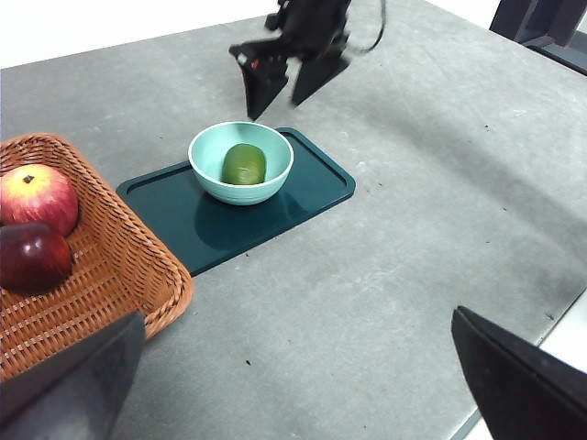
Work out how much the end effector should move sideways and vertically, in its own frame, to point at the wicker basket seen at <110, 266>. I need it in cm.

19.0 centimeters left, then 11.8 centimeters down

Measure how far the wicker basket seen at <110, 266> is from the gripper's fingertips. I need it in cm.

roughly 35.0 centimeters

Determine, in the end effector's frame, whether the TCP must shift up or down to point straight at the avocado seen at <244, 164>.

down

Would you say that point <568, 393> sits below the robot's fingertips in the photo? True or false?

true

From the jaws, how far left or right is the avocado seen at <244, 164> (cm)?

6.7 centimeters left

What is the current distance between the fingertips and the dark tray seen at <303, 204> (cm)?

roughly 39.2 centimeters

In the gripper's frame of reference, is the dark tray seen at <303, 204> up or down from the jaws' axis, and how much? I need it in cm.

9.0 centimeters down

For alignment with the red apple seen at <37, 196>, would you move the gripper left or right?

left

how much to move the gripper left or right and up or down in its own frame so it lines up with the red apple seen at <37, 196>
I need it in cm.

24.5 centimeters left, then 4.4 centimeters down

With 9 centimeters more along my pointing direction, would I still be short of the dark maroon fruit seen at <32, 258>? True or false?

true

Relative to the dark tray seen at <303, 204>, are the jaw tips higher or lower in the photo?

lower

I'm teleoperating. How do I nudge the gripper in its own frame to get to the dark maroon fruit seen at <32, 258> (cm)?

22.9 centimeters left, then 8.4 centimeters down, then 21.7 centimeters forward

